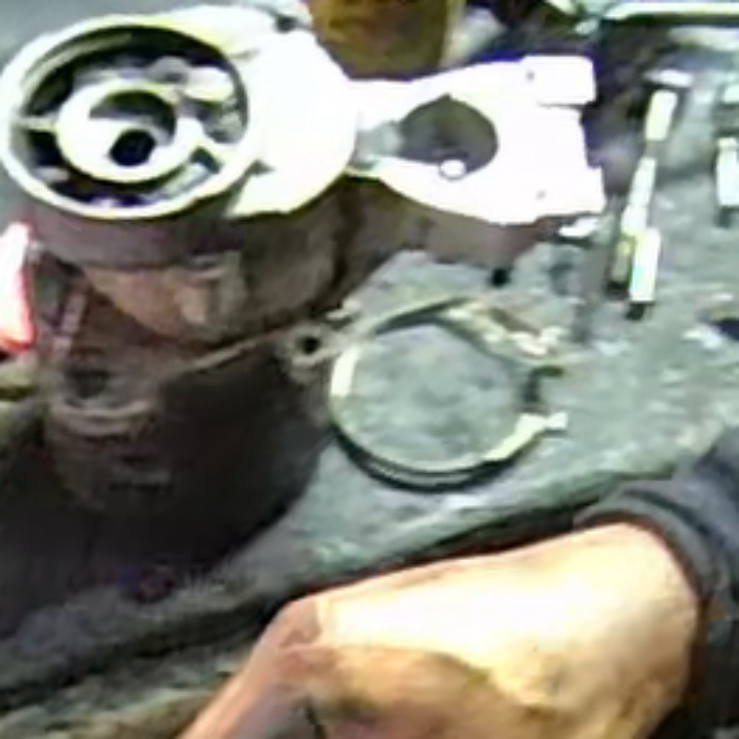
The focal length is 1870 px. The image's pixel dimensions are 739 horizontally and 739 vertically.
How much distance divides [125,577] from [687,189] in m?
0.302

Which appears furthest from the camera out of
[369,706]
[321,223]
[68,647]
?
[68,647]

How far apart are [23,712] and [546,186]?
0.275m

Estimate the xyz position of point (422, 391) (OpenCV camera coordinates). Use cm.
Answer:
(2.2, 0.9, 76.2)

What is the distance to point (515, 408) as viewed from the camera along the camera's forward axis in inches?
29.93

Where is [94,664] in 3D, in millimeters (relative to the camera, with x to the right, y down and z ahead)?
(-102, 109, 695)

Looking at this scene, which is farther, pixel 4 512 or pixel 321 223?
pixel 4 512

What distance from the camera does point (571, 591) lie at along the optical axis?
1.490 ft

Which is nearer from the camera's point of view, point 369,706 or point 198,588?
point 369,706

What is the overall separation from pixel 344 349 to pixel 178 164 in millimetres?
205

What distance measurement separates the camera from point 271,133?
0.587 metres

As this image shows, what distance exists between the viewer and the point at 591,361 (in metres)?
0.773

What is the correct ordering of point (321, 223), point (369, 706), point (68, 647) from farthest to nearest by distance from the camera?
point (68, 647)
point (321, 223)
point (369, 706)

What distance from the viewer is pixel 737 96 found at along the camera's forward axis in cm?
84.6

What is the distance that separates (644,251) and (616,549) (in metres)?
0.358

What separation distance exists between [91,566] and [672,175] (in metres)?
0.309

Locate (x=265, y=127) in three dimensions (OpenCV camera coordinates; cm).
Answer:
(-3.2, -7.6, 58.7)

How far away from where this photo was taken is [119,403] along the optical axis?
61.5cm

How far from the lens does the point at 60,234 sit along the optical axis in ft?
1.886

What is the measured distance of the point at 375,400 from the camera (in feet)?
2.479

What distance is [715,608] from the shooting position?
44.0cm

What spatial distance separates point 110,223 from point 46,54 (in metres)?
0.063

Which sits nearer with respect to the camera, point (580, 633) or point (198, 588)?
point (580, 633)
